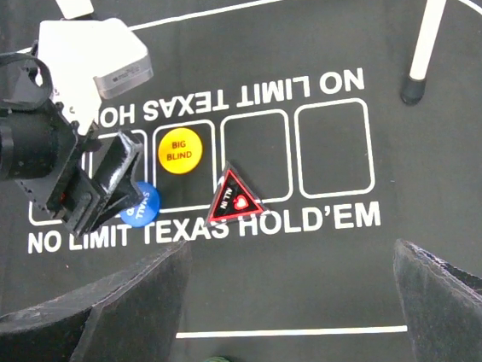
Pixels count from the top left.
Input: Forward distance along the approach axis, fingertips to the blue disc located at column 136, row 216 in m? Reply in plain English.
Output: 0.175 meters ahead.
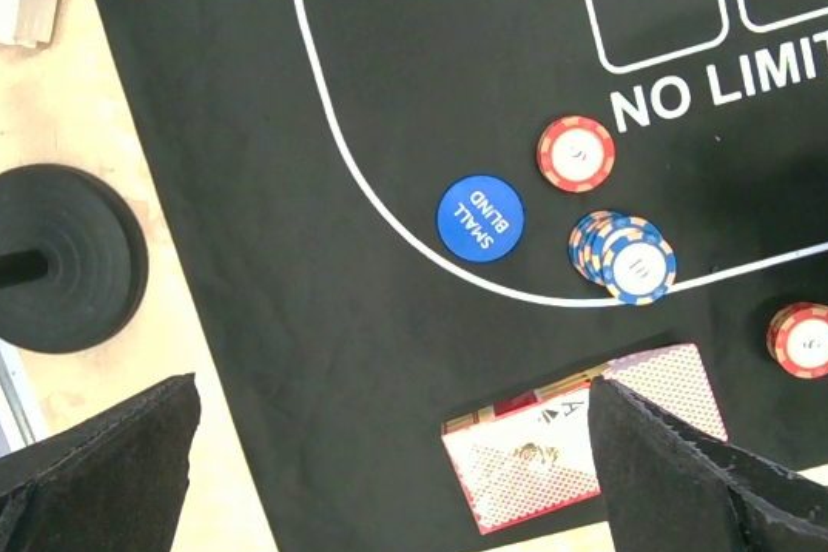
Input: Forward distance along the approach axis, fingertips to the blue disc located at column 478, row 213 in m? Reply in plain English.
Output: 0.196 meters ahead.
